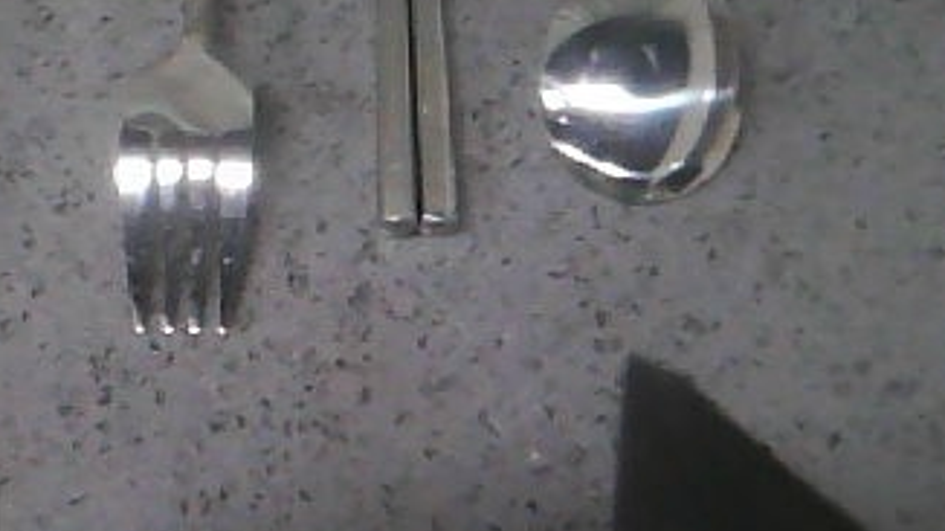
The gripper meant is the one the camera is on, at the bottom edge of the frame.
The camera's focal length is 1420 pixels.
Determine the left-right offset of the fork from the fingertips. (in cm) 2.2cm left
How far does the spoon sit from the gripper fingertips, in cm? 16.7cm
How far forward until the jaws are level with the fork, in cm? 14.9cm
